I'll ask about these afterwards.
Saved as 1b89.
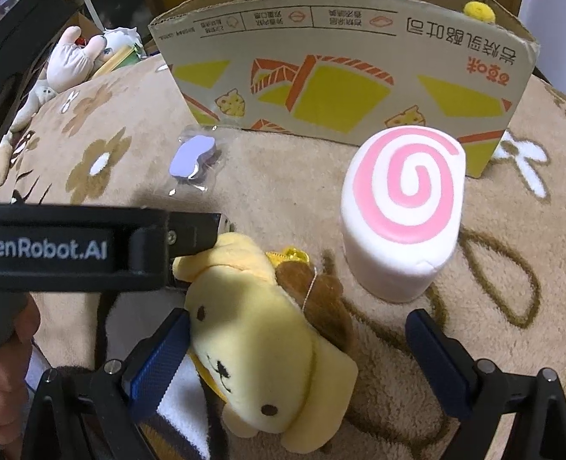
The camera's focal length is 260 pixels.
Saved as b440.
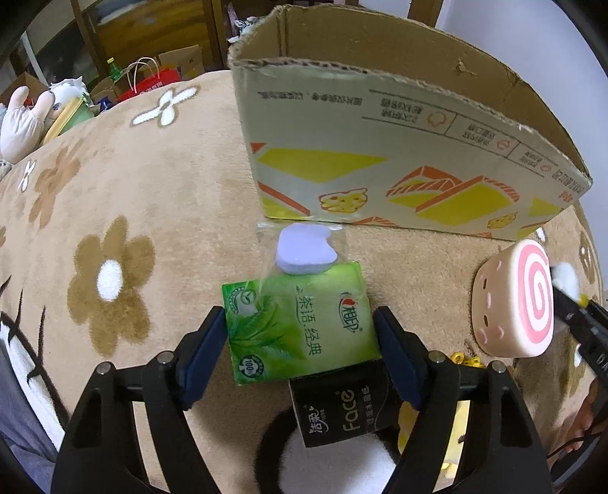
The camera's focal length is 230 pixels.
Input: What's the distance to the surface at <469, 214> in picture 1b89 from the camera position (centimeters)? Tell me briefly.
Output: It's roughly 13.6 centimeters from the lens.
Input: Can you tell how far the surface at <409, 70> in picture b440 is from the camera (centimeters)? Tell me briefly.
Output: It's 15.2 centimeters away.
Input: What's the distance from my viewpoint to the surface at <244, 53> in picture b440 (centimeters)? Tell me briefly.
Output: Maybe 6.5 centimeters.
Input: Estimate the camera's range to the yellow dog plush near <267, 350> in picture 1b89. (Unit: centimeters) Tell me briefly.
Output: The depth is 8.4 centimeters.
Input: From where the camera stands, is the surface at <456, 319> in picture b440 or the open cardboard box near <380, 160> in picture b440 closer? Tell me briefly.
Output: The closer one is the open cardboard box near <380, 160> in picture b440.
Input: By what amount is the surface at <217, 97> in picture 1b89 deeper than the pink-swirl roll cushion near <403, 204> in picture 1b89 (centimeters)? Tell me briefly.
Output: Looks like 8.7 centimeters.
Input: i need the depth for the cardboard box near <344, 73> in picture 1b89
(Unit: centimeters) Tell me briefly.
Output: The depth is 12.6 centimeters.
